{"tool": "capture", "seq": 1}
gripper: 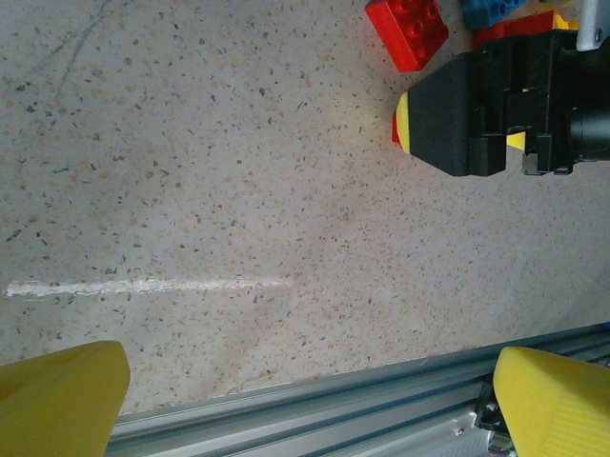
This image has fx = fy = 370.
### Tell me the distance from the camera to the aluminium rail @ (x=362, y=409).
In this image, the depth of the aluminium rail @ (x=362, y=409) is roughly 0.328 m.

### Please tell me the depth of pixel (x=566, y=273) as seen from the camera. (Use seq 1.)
The depth at pixel (x=566, y=273) is 0.475 m.

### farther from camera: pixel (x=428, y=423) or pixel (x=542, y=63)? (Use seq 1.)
Of the two, pixel (x=428, y=423) and pixel (x=542, y=63), the farther is pixel (x=428, y=423).

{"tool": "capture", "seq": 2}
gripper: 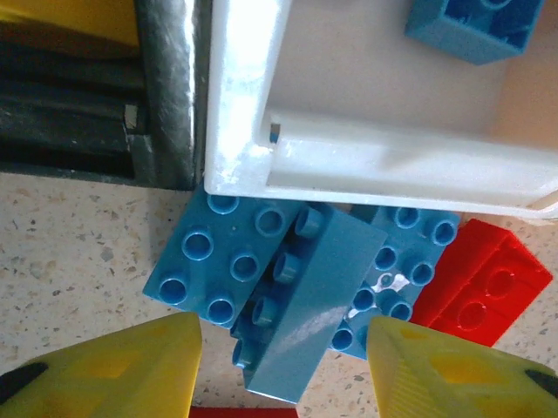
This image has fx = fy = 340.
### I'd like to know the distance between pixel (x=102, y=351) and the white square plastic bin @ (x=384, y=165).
distance from pixel (x=102, y=351) to the white square plastic bin @ (x=384, y=165) is roughly 0.078 m

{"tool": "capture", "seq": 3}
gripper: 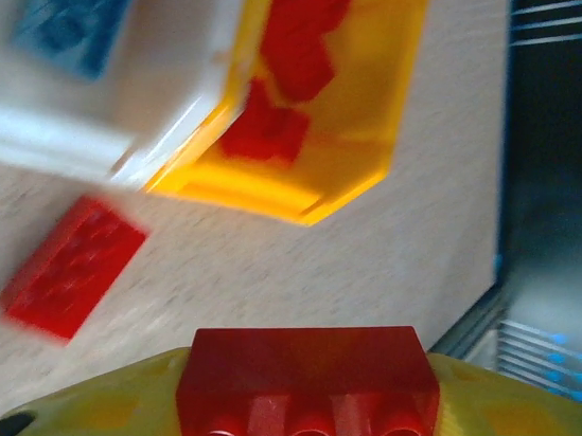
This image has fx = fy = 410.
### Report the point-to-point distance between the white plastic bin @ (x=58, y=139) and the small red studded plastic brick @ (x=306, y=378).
The estimated distance from the small red studded plastic brick @ (x=306, y=378) to the white plastic bin @ (x=58, y=139) is 0.136 m.

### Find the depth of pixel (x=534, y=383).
The depth at pixel (x=534, y=383) is 0.663 m.

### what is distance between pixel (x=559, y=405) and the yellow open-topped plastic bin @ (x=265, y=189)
The vector from pixel (x=559, y=405) to the yellow open-topped plastic bin @ (x=265, y=189) has a length of 0.182 m.

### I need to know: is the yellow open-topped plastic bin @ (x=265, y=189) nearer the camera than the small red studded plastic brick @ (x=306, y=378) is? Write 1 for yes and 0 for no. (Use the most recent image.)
0

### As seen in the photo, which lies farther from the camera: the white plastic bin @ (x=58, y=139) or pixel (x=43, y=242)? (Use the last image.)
Depth comparison of the white plastic bin @ (x=58, y=139) and pixel (x=43, y=242): the farther is pixel (x=43, y=242).

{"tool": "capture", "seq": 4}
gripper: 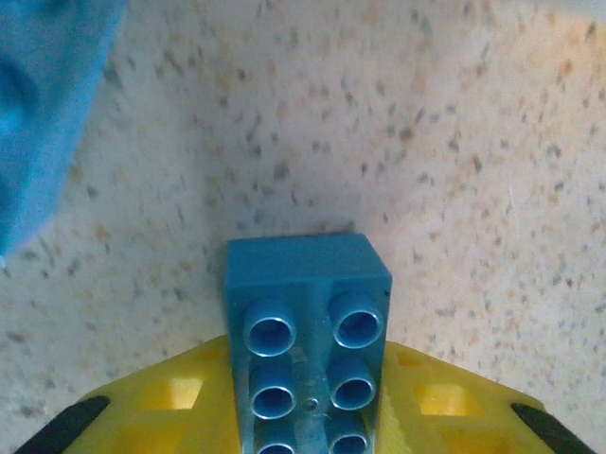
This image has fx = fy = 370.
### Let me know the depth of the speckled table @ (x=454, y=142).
From the viewpoint of this photo, the speckled table @ (x=454, y=142) is 0.085 m away.

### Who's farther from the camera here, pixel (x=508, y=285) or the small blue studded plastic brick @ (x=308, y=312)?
For pixel (x=508, y=285) versus the small blue studded plastic brick @ (x=308, y=312), the deeper object is pixel (x=508, y=285).

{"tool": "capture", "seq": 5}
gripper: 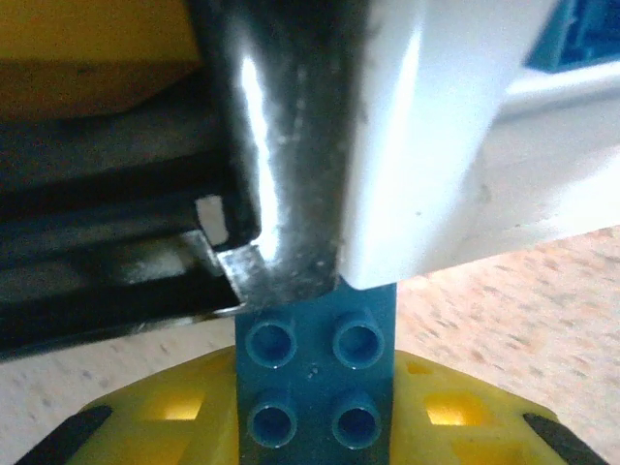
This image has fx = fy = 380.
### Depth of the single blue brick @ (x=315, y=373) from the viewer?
The depth at the single blue brick @ (x=315, y=373) is 0.073 m.

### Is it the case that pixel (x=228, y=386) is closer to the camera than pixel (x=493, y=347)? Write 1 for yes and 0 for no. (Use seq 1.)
1

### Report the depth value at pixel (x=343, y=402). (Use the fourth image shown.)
In camera coordinates, pixel (x=343, y=402) has a depth of 0.075 m.

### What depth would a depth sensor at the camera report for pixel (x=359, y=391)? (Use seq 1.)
Along the camera's viewing axis, pixel (x=359, y=391) is 0.322 m out.

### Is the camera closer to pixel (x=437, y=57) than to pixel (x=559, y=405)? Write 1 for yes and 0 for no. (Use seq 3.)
0

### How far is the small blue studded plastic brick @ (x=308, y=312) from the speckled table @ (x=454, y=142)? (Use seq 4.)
The estimated distance from the speckled table @ (x=454, y=142) to the small blue studded plastic brick @ (x=308, y=312) is 0.052 m.

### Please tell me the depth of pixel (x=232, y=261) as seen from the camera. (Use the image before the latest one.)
The camera's distance to pixel (x=232, y=261) comes out to 0.074 m.

